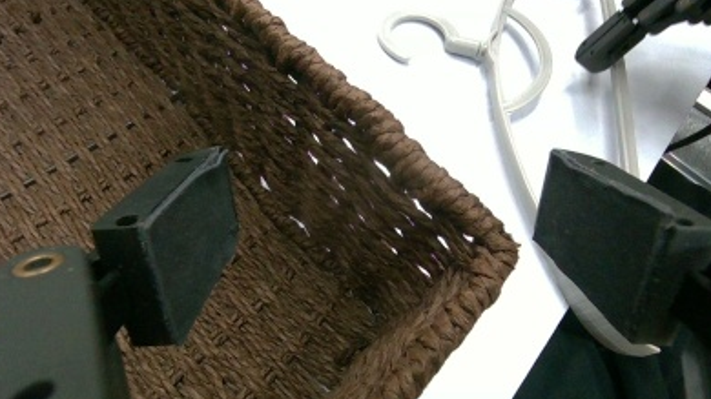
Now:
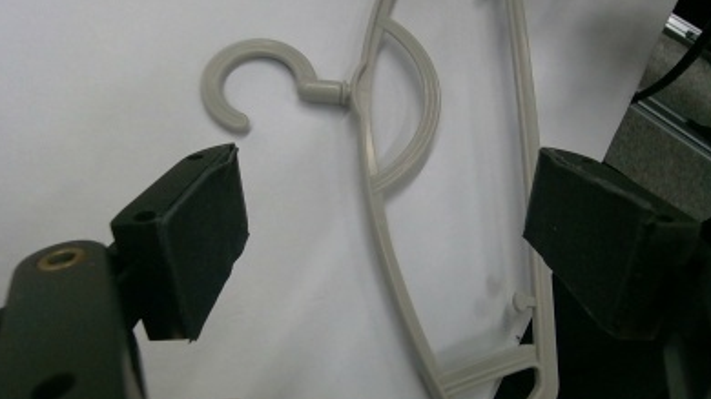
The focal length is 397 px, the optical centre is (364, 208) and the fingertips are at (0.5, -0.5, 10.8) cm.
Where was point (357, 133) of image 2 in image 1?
[488, 77]
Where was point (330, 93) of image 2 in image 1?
[471, 47]
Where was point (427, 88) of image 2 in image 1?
[543, 57]
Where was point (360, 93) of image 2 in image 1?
[492, 51]
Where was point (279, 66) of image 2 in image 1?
[430, 28]
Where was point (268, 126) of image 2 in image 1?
[424, 62]
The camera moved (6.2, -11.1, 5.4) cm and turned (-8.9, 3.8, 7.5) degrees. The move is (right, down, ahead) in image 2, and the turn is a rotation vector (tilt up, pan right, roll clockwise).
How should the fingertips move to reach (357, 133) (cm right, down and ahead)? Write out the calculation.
Match in image 1: (488, 77)
Lens distortion: small
With the camera's turn undone = (488, 77) rotated by (8.9, -3.8, -7.5) degrees = (444, -7)
Parallax in y = -7 − 133 = -140 px
Pixels from centre = -7 − 208 = -215 px
Depth = (focal length × move down − pixels from centre × move ahead) ÷ parallax = (397 × (-11.1) − (-215) × 5.4) ÷ (-140) = (-4406.7 − (-1161)) ÷ (-140) = -3245.7 ÷ (-140) = 23.2 cm
Right of the camera = (x − centre x) × depth ÷ focal length = (357 − 364) × 23.2 ÷ 397 = -0.4 cm
Down from the camera = (y − centre y) × depth ÷ focal length = (133 − 208) × 23.2 ÷ 397 = -4.4 cm
Offset = (right, down, depth) − fingertips = (-0.4, -4.4, 23.2) − (0.5, -0.5, 10.8) = (-0.9, -3.9, 12.4) cm
Is that point where the fingertips would close? no
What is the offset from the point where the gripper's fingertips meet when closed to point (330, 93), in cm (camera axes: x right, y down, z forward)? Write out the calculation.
Match in image 1: (471, 47)
Lens distortion: small
With the camera's turn undone = (471, 47) rotated by (8.9, -3.8, -7.5) degrees = (423, -39)
Parallax in y = -39 − 93 = -132 px
Pixels from centre = -39 − 208 = -247 px
Depth = (focal length × move down − pixels from centre × move ahead) ÷ parallax = (397 × (-11.1) − (-247) × 5.4) ÷ (-132) = (-4406.7 − (-1333.8)) ÷ (-132) = -3072.9 ÷ (-132) = 23.3 cm
Right of the camera = (x − centre x) × depth ÷ focal length = (330 − 364) × 23.3 ÷ 397 = -2.0 cm
Down from the camera = (y − centre y) × depth ÷ focal length = (93 − 208) × 23.3 ÷ 397 = -6.7 cm
Offset = (right, down, depth) − fingertips = (-2.0, -6.7, 23.3) − (0.5, -0.5, 10.8) = (-2.5, -6.2, 12.5) cm
Is that point where the fingertips would close? no
